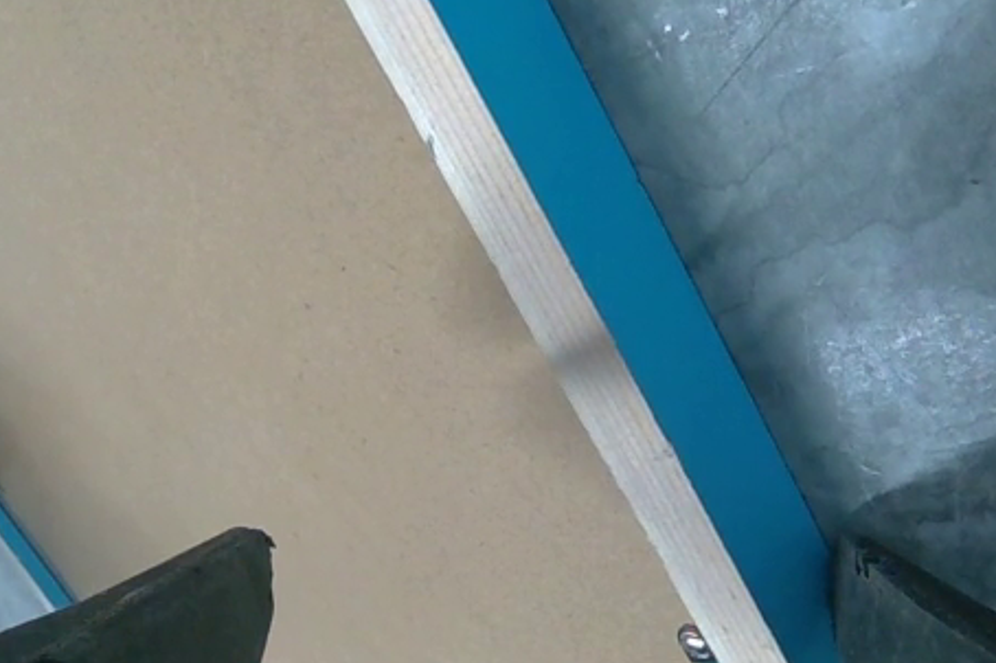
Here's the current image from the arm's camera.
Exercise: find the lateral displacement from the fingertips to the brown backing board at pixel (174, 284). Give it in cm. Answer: left: 9.4
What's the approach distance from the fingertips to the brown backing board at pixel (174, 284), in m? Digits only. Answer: 0.094
